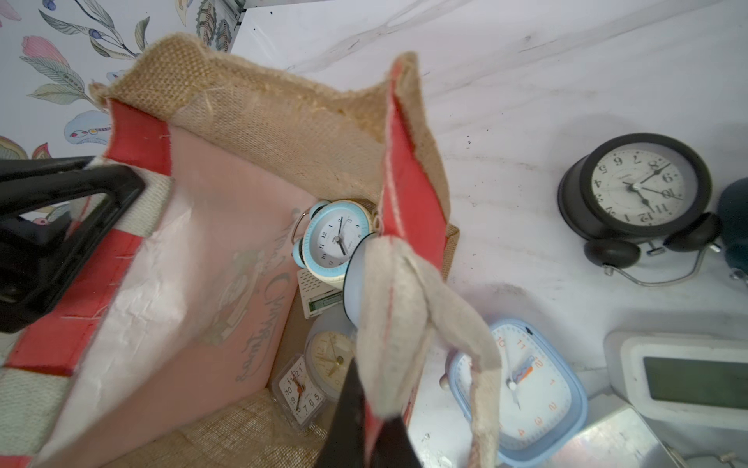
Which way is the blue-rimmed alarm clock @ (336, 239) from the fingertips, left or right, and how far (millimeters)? 28 millimeters left
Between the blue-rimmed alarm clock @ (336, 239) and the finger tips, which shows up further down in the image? The finger tips
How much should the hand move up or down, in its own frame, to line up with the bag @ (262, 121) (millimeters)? 72 millimeters up
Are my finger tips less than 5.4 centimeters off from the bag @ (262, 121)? No
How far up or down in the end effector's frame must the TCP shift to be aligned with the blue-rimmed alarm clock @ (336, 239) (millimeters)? 30 millimeters down
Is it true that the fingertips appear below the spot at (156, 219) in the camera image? Yes
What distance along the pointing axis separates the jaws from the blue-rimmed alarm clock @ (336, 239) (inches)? 5.7 inches
